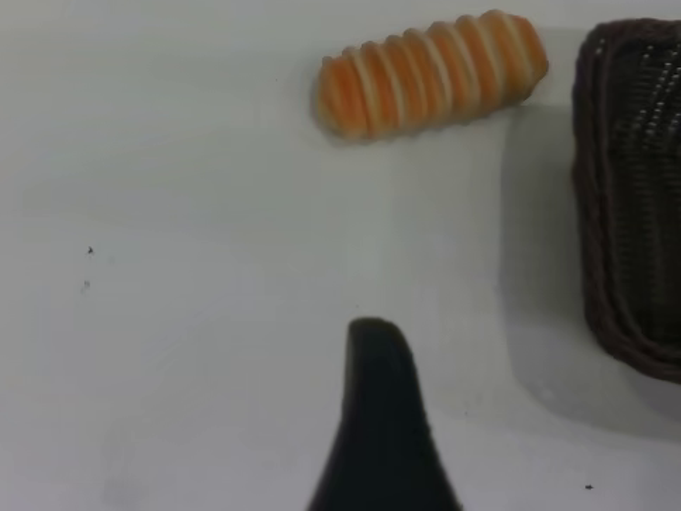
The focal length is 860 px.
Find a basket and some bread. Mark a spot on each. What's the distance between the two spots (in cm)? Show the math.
Basket: at (626, 99), depth ~ 50.5 cm
Bread: at (473, 66), depth ~ 52.2 cm
Gap in the image plane ~ 8.6 cm
Depth gap = 52.2 - 50.5 = 1.7 cm
Distance = sqrt(gap in the image plane**2 + depth gap**2) = sqrt(8.6**2 + 1.7**2) = 8.8 cm
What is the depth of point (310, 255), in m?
0.505
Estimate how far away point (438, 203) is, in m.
0.523
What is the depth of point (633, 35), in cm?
46.9
